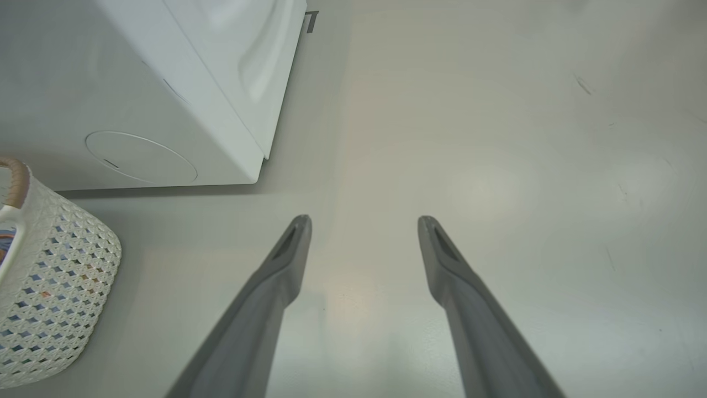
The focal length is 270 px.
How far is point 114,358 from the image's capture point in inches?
11.56

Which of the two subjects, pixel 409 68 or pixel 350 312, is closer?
pixel 350 312

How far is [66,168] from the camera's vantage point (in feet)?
1.032

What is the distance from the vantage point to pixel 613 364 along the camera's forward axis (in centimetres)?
23.6

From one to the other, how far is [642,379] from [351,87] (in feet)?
1.639

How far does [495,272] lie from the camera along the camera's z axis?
0.287 m

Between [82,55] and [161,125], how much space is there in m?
0.072

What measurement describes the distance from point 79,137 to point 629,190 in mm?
610

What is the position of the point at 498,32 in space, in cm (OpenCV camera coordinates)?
(25.9, -32.5, 46.3)

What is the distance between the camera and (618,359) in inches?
9.35

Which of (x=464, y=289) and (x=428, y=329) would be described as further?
(x=428, y=329)

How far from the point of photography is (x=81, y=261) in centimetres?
29.0

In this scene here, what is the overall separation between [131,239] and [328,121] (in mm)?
324

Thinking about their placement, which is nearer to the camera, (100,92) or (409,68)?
(100,92)

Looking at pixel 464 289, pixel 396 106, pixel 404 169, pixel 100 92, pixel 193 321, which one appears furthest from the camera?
pixel 396 106

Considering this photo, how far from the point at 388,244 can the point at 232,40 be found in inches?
11.12

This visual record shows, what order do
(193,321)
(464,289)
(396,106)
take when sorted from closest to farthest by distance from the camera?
(464,289)
(193,321)
(396,106)

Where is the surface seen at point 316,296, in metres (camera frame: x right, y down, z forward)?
(-0.039, 0.087, 0.298)

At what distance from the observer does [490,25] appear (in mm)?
476

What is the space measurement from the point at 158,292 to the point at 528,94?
57.2 cm

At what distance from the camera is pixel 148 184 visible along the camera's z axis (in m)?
0.344

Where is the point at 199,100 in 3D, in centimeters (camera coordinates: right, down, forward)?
(-13.7, -10.6, 24.1)

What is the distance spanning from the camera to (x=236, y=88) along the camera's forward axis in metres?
0.300
